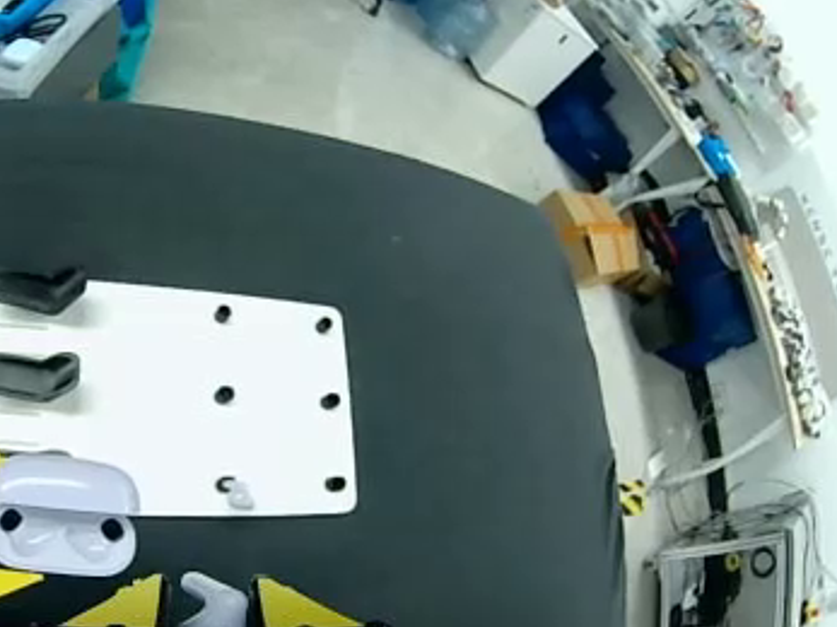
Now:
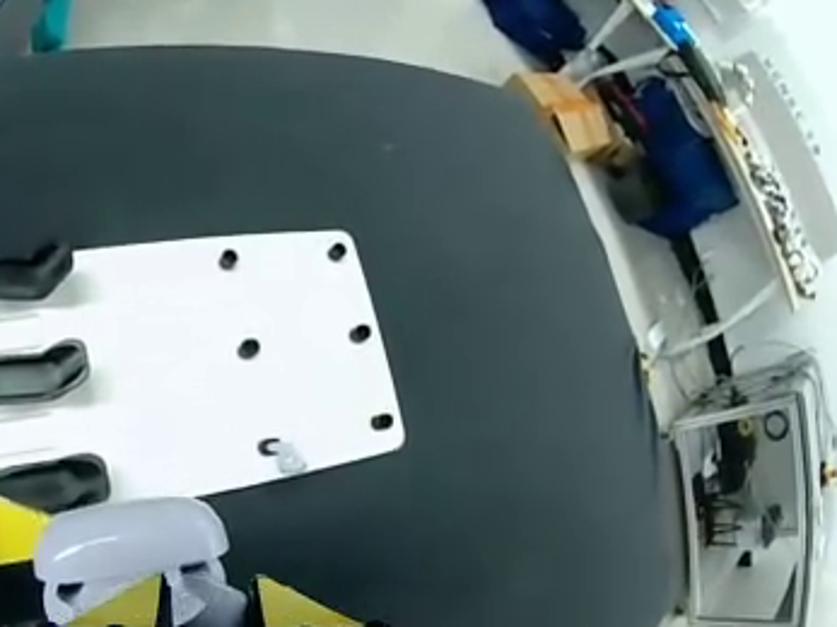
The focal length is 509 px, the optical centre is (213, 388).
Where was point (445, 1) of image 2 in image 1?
[500, 110]
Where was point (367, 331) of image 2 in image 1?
[337, 400]
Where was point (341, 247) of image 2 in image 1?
[328, 321]
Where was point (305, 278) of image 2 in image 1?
[289, 343]
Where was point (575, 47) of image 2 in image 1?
[619, 169]
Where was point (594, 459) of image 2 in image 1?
[549, 561]
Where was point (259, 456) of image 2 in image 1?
[214, 491]
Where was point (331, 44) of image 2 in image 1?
[383, 138]
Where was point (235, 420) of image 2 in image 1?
[200, 454]
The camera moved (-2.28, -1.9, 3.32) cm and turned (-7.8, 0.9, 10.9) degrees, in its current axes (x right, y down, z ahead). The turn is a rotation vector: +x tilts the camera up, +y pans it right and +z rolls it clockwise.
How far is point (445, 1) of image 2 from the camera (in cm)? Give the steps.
In image 1: (500, 110)
Lens distortion: too large to triangulate
Estimated depth ≈ 179.4 cm
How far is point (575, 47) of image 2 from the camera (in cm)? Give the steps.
In image 1: (619, 169)
Lens distortion: too large to triangulate
Estimated depth ≈ 169.0 cm
